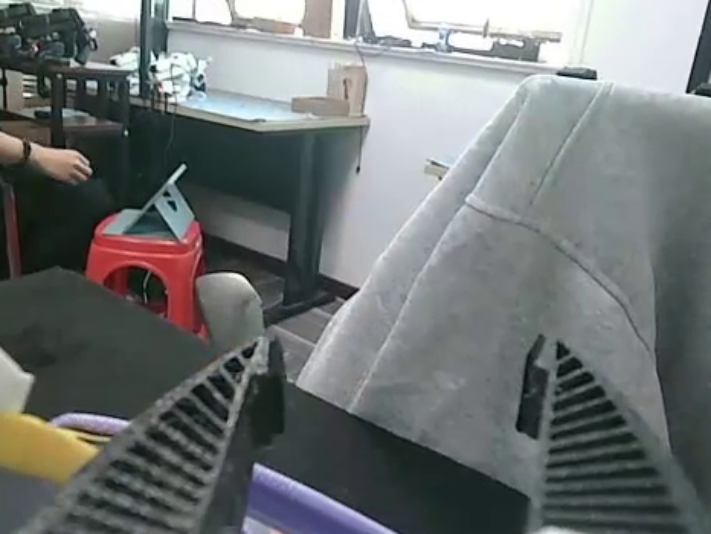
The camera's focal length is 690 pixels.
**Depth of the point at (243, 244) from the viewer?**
around 297 centimeters

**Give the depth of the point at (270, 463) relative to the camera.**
around 43 centimeters

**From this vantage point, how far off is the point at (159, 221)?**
around 205 centimeters

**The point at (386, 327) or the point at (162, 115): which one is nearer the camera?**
the point at (386, 327)

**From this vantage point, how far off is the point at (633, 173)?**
around 41 centimeters

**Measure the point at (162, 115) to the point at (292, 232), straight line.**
around 66 centimeters

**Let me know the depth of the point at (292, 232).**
around 274 centimeters

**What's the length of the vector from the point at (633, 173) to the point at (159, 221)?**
around 181 centimeters

